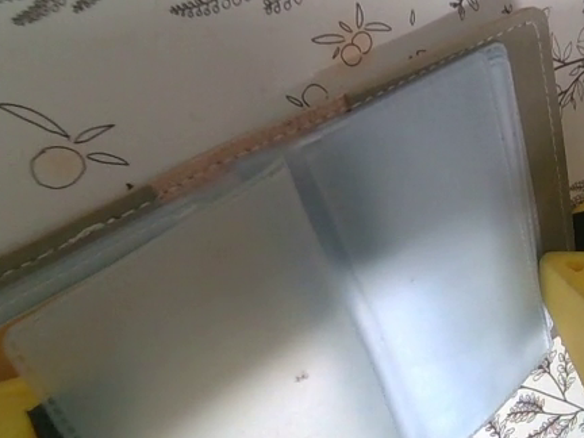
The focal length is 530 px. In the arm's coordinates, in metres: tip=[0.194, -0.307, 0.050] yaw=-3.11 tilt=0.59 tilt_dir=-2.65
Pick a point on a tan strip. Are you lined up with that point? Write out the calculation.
Tan strip: pixel (245, 146)
Going straight down, the gripper lands at: (319, 339)
Offset right in the picture ≈ -0.009 m
Offset up in the picture ≈ 0.039 m
Picture right, in the arm's axes = (cos(yaw), sin(yaw)) = (cos(-3.11), sin(-3.11)) = (-1.000, -0.032)
Picture up, in the arm's axes = (-sin(yaw), cos(yaw)) = (0.032, -1.000)
Move = offset right * picture right + offset up * picture up = -0.009 * (-1.000, -0.032) + 0.039 * (0.032, -1.000) = (0.010, -0.039) m
Target = tip + move = (0.194, -0.307) + (0.010, -0.039) = (0.204, -0.346) m
Distance to move = sqrt(0.010^2 + (-0.039)^2) = 0.040 m
Lined up (within 0.02 m)? 0.040 >= 0.02, so no
